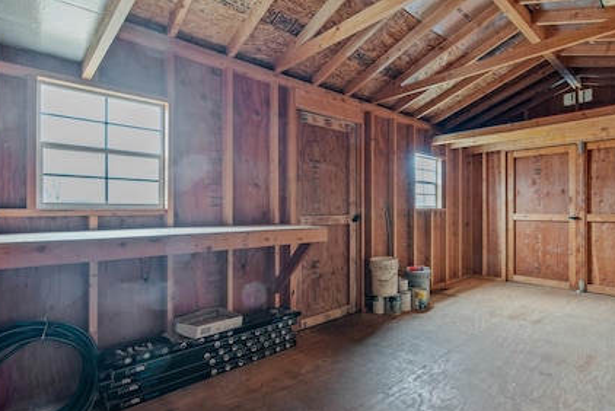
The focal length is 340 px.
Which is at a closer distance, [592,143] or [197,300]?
[197,300]

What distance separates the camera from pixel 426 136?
17.7 feet

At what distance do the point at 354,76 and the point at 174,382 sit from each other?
3496 millimetres

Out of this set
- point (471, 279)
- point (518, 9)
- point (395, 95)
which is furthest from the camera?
point (471, 279)

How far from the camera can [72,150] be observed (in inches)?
108

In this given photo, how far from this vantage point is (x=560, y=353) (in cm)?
281

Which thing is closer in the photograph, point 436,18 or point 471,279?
point 436,18

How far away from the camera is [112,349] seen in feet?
9.00

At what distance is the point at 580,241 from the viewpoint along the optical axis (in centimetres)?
484

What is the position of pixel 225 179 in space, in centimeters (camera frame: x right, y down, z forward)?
(-72, -24, 333)

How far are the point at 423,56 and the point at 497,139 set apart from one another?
180 cm

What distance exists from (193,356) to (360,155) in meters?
2.89

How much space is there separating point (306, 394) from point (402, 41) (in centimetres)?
331

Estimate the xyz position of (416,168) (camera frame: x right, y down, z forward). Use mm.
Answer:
(1761, -595, 5268)

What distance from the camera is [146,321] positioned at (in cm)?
297

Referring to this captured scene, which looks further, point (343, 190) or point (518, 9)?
point (343, 190)

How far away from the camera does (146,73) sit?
301 cm

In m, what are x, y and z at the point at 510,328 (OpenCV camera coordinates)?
(2.22, 1.34, 3.46)

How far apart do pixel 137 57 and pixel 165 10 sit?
16.9 inches

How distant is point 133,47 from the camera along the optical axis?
9.72 ft

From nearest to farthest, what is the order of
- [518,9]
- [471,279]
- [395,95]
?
[518,9] < [395,95] < [471,279]

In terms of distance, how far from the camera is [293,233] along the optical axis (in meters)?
2.99

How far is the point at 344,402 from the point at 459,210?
4537 mm
